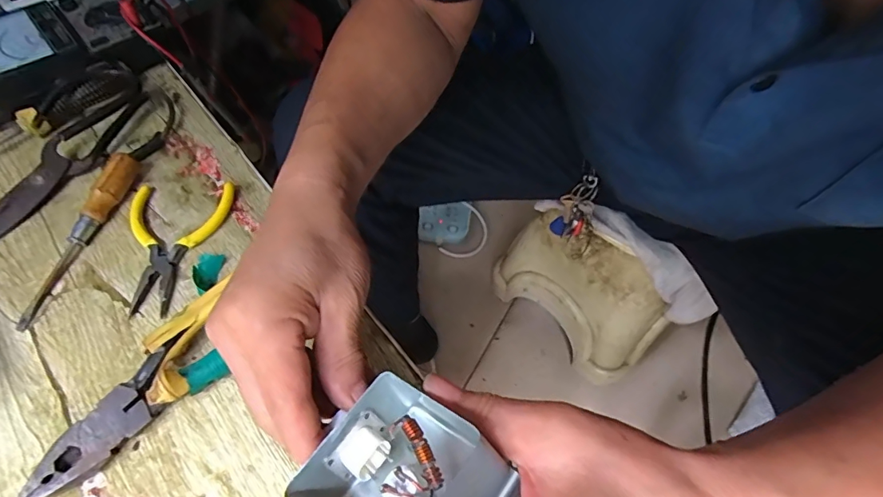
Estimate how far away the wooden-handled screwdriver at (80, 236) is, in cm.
35.5
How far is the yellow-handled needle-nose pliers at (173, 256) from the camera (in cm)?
36.0
